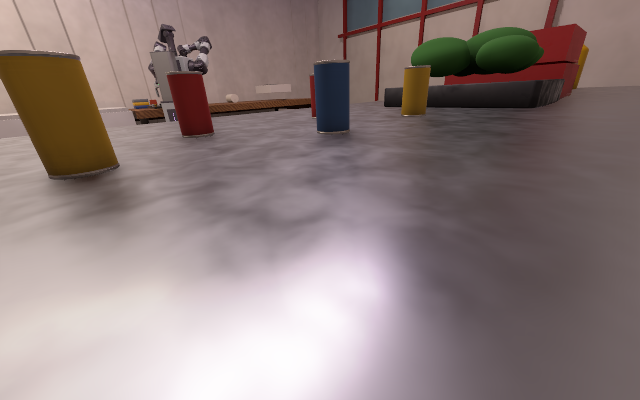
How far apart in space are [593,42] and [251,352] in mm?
3690

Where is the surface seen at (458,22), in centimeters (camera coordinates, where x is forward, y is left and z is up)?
(296.8, -163.5, 209.5)

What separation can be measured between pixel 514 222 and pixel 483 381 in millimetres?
115

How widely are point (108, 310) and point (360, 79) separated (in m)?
4.67

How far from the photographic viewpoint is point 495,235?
141 millimetres

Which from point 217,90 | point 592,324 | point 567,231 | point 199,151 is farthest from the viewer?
point 217,90

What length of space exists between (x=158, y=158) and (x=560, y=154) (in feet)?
1.71

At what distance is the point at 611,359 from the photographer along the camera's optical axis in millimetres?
76

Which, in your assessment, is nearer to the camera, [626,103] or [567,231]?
[567,231]

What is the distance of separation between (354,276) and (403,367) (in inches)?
1.70

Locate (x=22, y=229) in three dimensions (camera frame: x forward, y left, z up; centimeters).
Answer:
(17.7, 21.0, -2.1)

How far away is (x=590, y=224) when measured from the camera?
147 millimetres

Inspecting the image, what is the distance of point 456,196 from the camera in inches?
7.61

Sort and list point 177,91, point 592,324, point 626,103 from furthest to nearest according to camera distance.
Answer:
point 626,103, point 177,91, point 592,324

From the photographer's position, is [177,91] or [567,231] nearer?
[567,231]

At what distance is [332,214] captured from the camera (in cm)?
17.5

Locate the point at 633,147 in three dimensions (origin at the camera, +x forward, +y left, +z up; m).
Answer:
(0.300, -0.374, 0.063)

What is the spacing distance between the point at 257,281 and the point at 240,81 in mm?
4518

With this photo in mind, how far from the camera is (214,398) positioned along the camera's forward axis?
72 millimetres

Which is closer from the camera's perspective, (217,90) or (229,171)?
(229,171)

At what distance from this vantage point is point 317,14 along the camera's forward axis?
458.3 centimetres

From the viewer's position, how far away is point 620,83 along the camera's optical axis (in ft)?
7.42

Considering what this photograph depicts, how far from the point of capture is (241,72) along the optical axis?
3.98 m
